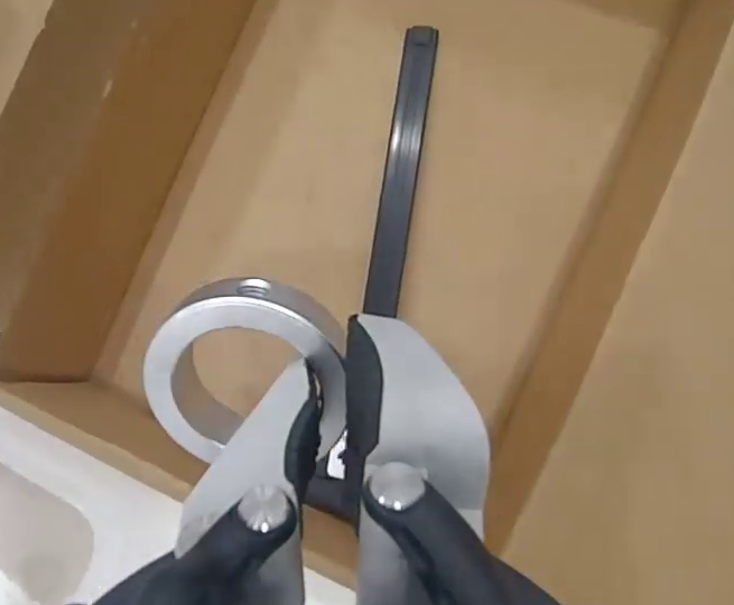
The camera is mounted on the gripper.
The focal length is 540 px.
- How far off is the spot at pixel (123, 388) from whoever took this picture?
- 10.4 inches.
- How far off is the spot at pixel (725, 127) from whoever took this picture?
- 7.9 inches.
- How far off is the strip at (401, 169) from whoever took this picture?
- 10.5 inches.
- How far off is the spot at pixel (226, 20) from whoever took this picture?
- 10.8 inches.
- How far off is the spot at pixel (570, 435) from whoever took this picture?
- 7.3 inches.
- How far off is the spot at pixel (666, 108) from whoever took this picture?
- 9.4 inches.
